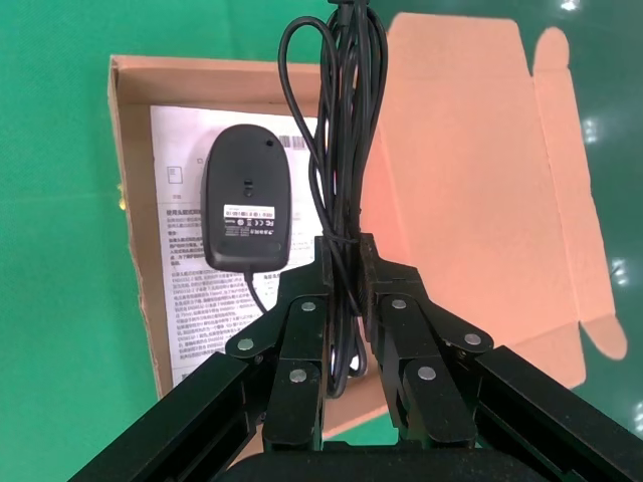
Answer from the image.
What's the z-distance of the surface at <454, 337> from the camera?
10.2 cm
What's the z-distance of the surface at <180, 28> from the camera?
31.7 cm
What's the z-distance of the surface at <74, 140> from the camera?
27.2 cm
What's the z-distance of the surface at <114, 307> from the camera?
27.0 cm
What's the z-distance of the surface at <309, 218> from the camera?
33.6 cm
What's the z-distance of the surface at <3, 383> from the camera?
23.6 cm
